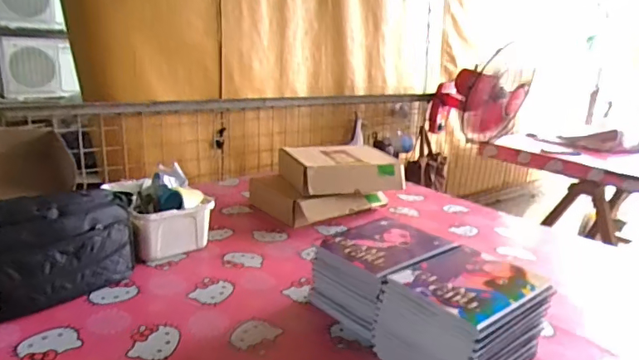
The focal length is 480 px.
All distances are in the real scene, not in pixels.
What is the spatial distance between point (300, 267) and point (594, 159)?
173.2cm

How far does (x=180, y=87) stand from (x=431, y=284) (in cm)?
103.7

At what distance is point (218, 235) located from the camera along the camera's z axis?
106.8 cm

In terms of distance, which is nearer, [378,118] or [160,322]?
[160,322]

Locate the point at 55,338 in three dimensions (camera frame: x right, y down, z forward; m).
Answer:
(-0.386, 0.232, 0.695)

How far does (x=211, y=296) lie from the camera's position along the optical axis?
2.704 feet

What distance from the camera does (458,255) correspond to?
75.2 centimetres

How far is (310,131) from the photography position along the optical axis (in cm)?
174.0

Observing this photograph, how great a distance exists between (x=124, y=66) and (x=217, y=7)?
34.8cm

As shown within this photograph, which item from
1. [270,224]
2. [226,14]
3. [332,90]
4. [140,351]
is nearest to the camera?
[140,351]

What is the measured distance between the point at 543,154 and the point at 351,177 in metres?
1.369

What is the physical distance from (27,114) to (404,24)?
1.462 metres

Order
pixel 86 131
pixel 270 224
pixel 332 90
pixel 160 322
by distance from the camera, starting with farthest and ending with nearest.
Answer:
pixel 332 90
pixel 86 131
pixel 270 224
pixel 160 322

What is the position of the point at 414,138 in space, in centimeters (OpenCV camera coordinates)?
(41.7, -18.0, 208.4)

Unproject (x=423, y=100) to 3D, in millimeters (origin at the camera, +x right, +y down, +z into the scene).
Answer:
(460, -350, 2098)

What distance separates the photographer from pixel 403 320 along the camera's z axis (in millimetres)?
645

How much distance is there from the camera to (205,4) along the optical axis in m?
1.418

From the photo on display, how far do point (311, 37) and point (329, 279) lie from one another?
116.7cm

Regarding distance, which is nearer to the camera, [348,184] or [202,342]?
[202,342]

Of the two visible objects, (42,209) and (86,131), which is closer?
(42,209)

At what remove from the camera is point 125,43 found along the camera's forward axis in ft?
4.201

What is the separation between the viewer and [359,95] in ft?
6.111

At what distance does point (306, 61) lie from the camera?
1731 millimetres
